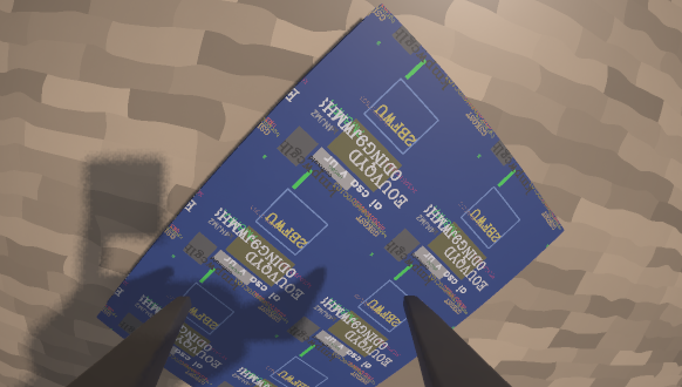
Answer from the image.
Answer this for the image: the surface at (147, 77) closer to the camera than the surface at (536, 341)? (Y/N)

Y

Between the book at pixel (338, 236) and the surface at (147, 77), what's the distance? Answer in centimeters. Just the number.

11

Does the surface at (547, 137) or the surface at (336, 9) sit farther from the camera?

surface at (547, 137)

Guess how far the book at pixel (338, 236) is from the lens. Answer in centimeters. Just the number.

17

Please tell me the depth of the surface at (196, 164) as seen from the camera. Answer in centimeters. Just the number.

17

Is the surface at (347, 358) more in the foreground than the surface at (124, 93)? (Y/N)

N

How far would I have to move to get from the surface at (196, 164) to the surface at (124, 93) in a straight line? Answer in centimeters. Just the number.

5

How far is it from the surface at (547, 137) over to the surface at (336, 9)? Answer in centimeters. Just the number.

11

